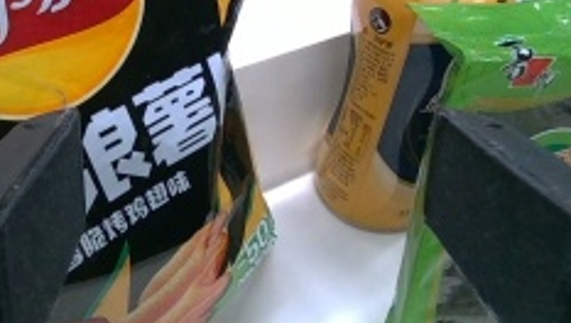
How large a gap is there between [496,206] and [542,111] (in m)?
0.110

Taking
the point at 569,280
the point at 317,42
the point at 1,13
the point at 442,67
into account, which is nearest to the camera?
the point at 569,280

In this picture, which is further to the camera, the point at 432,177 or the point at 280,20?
the point at 280,20

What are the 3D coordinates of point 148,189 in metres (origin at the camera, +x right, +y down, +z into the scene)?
(-0.037, 0.007, 0.138)

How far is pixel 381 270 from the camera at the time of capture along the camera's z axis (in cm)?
26.2

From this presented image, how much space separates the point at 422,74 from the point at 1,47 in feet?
0.516

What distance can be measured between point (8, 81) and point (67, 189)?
0.125ft

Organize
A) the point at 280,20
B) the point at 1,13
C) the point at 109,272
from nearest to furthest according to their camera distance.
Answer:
the point at 1,13 < the point at 109,272 < the point at 280,20

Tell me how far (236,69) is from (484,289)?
0.153 metres

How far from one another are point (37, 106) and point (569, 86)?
0.159 meters

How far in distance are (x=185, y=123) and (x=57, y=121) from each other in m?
0.056

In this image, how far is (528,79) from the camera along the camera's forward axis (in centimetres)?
17.4

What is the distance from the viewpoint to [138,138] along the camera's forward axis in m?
0.133

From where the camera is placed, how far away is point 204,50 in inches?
5.54

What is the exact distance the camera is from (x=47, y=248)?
0.078 m

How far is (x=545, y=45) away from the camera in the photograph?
174mm

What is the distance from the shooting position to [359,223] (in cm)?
27.4

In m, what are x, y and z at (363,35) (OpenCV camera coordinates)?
(0.031, -0.051, 0.219)

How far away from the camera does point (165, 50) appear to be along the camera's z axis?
0.132 m

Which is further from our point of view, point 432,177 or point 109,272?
point 109,272

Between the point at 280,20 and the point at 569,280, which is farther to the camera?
the point at 280,20

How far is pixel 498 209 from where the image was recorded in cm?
8.7

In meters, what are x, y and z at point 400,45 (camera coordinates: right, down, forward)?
(0.043, -0.045, 0.207)
